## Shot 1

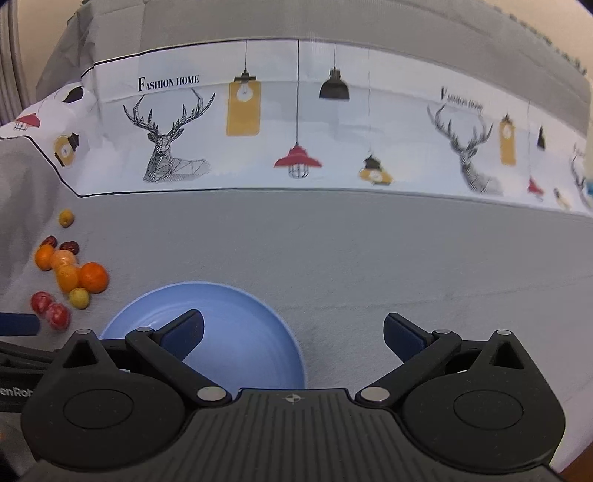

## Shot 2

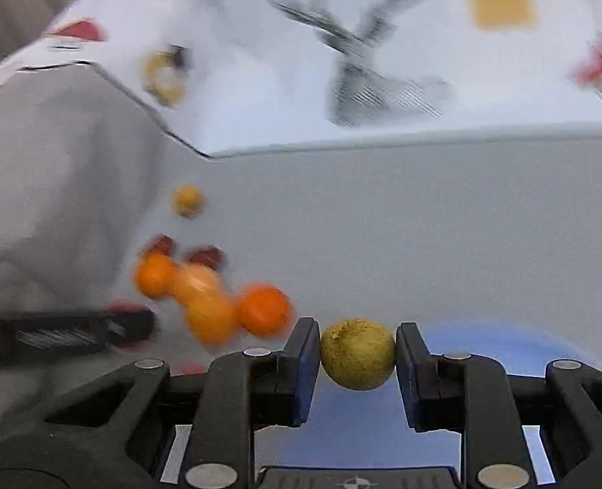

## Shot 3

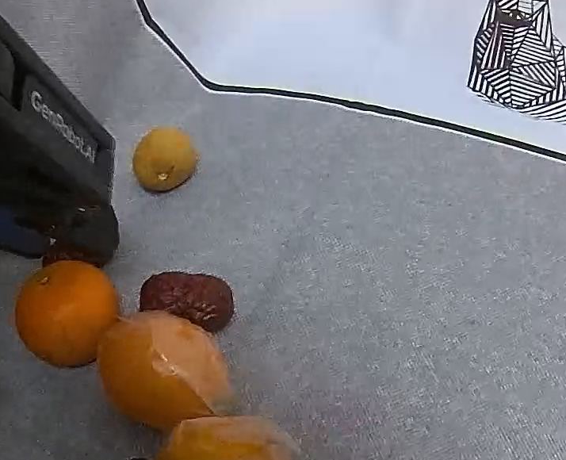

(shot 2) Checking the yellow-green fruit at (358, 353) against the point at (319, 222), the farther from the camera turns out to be the point at (319, 222).
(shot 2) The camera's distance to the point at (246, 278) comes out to 38.7 cm.
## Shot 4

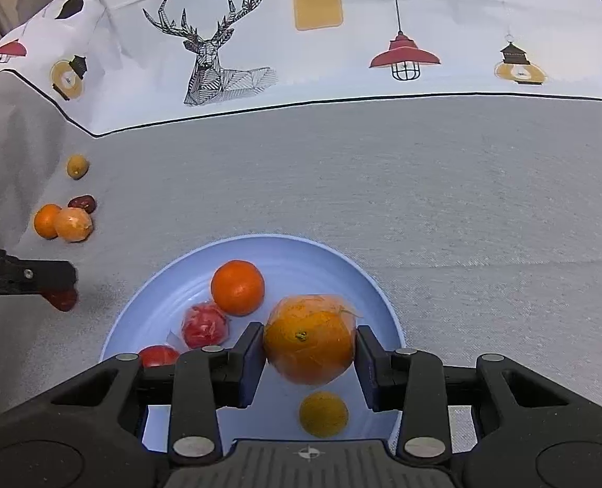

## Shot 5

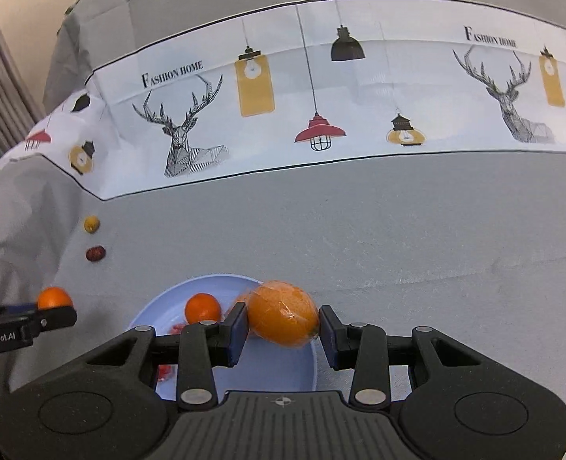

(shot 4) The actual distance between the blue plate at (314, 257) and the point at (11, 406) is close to 29.5 cm.
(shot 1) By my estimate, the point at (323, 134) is 47.8 cm from the camera.
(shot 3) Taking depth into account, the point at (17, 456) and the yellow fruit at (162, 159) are 13.6 cm apart.
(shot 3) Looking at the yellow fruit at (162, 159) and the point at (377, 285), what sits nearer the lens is the point at (377, 285).
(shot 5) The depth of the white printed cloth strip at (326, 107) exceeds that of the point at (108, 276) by 10.4 cm.
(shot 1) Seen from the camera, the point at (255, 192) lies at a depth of 42.1 cm.
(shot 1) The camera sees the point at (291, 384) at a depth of 21.6 cm.
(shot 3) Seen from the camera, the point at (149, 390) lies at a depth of 16.6 cm.
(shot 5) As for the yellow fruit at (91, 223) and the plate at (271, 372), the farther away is the yellow fruit.
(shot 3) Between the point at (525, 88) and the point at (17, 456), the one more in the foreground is the point at (17, 456).
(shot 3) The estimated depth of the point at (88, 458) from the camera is 17.5 cm.
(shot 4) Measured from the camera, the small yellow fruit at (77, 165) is 41.5 cm away.
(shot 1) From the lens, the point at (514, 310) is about 28.1 cm away.
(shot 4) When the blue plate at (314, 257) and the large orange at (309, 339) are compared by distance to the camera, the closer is the large orange.
